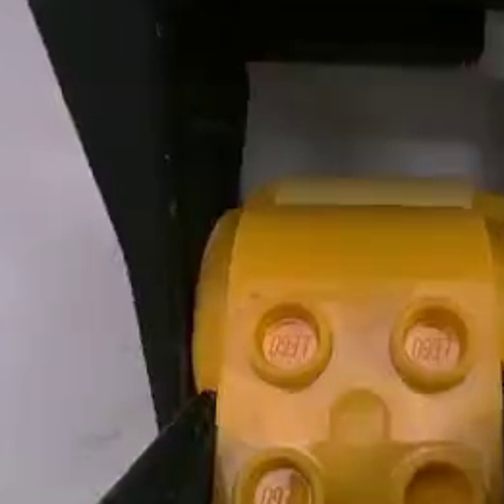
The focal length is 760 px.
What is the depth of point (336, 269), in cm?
9.1
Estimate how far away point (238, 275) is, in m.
0.09
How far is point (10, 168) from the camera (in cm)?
16.7
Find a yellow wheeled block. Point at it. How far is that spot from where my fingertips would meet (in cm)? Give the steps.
Where the fingertips would meet: pixel (360, 427), depth ≈ 9.5 cm
Yellow wheeled block: pixel (367, 309), depth ≈ 8.8 cm
Forward = object depth - fingertip depth = 8.8 - 9.5 = -0.7 cm
Right of the fingertips ≈ 0.1 cm
Down from the fingertips ≈ -1.6 cm
Straight-line distance = √(forward² + right² + down²) = √((-0.7)² + 0.1² + (-1.6)²) = 1.7 cm
